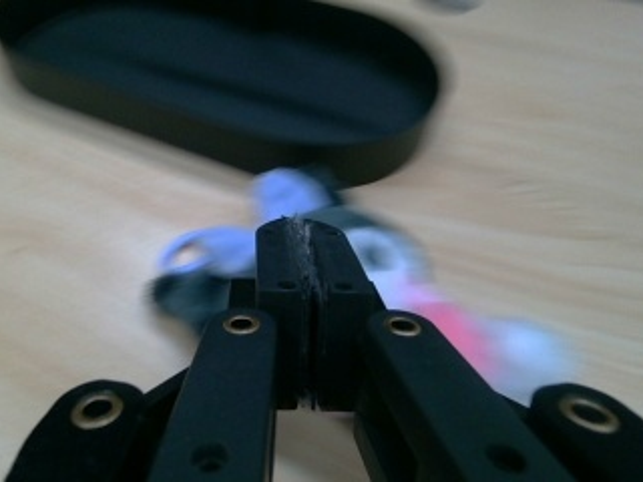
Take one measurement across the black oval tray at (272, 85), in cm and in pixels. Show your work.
Physical size: about 25.4 cm
Opposite edges: (4, 52), (433, 106)
Size in pixels = sqrt((433 - 4)^2 + (106 - 52)^2) = 432 px
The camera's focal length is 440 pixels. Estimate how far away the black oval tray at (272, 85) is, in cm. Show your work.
Distance = focal length * physical size / size in pixels = 440 * 25.4 / 432 = 25.9 cm
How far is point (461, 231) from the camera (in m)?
0.21
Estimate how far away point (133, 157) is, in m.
0.24
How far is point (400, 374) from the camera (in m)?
0.06
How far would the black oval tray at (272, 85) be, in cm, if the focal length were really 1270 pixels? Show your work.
Distance = focal length * physical size / size in pixels = 1270 * 25.4 / 432 = 74.7 cm
